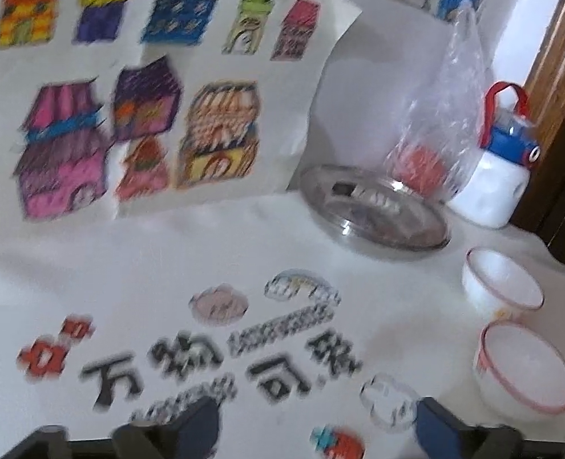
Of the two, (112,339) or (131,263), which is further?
(131,263)

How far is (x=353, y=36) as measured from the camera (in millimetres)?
405

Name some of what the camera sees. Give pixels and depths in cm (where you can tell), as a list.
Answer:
- steel plate (373, 215): 44.7 cm
- clear plastic bag (443, 138)

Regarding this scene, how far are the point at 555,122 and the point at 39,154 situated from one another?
0.635 metres

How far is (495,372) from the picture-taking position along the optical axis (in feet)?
0.810

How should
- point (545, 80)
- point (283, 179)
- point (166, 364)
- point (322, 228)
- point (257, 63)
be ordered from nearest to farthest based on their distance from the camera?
point (166, 364) → point (257, 63) → point (322, 228) → point (283, 179) → point (545, 80)

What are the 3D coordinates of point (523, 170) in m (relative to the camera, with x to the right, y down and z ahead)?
(0.307, -0.088, 0.489)

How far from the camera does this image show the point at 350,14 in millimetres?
363

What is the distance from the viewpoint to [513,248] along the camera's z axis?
50.4 cm

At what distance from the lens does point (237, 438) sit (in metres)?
0.206

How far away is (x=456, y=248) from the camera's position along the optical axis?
0.460 meters

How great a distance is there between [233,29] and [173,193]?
0.502ft

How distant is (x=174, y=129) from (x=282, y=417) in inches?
9.62

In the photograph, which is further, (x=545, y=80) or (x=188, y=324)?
(x=545, y=80)

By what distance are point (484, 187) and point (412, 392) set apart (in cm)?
33.9

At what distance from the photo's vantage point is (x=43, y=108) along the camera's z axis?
26.3cm

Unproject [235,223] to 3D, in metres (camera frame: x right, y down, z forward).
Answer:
(-0.042, -0.006, 0.386)

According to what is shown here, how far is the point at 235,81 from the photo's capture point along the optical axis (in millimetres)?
361
